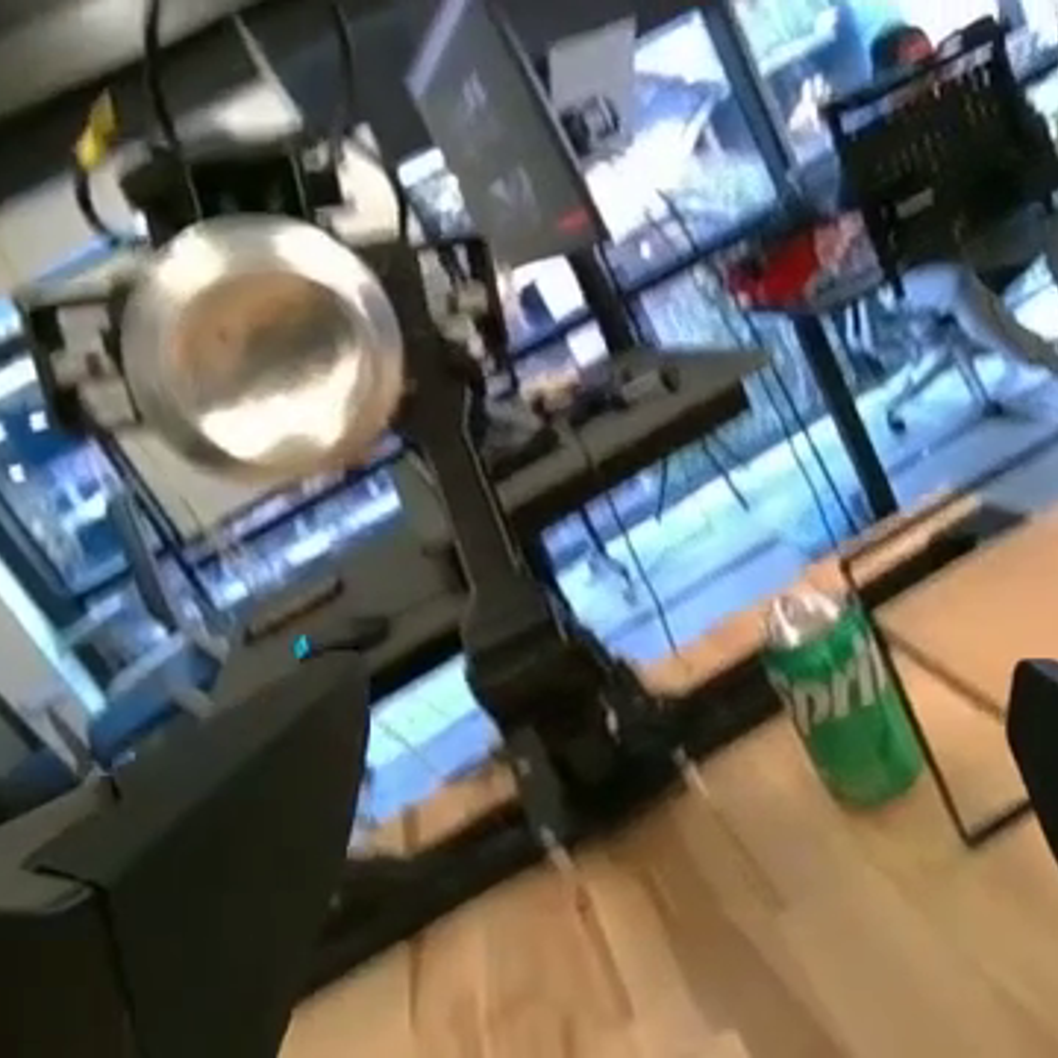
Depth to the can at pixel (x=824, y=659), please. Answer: Estimated at 52.1 cm.
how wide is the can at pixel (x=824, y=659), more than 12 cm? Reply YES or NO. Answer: NO
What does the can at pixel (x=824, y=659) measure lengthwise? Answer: I'd guess 13.4 cm.
